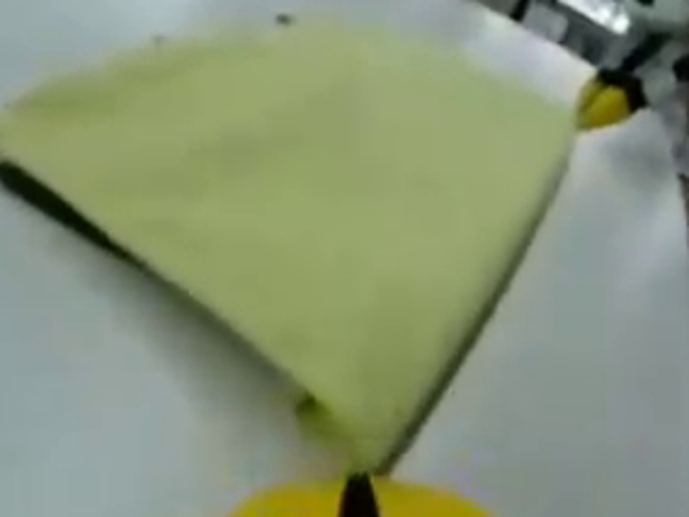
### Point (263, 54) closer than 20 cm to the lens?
No.

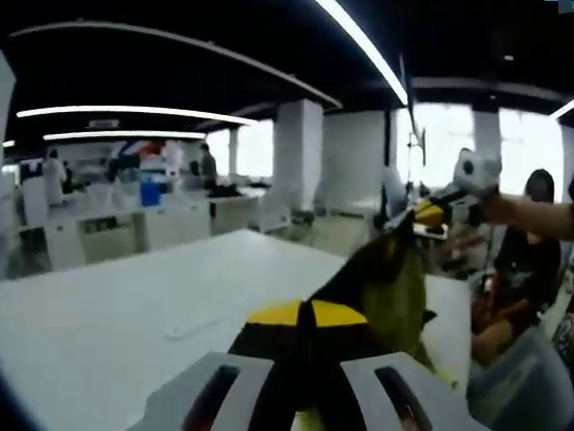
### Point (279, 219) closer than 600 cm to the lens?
Yes.

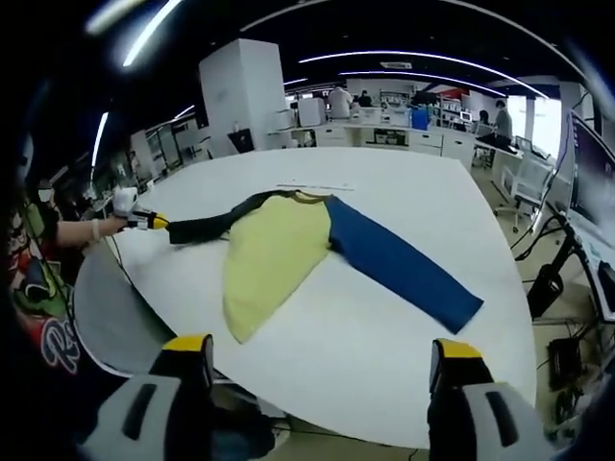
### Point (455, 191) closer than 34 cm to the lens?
No.

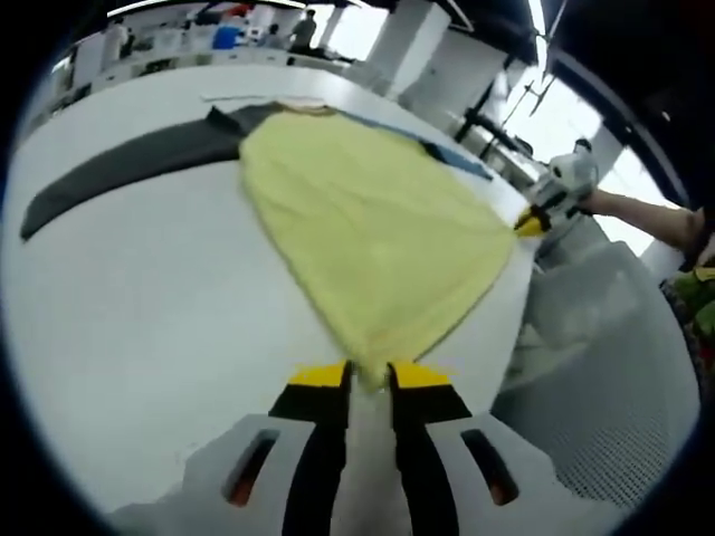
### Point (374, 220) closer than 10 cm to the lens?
No.

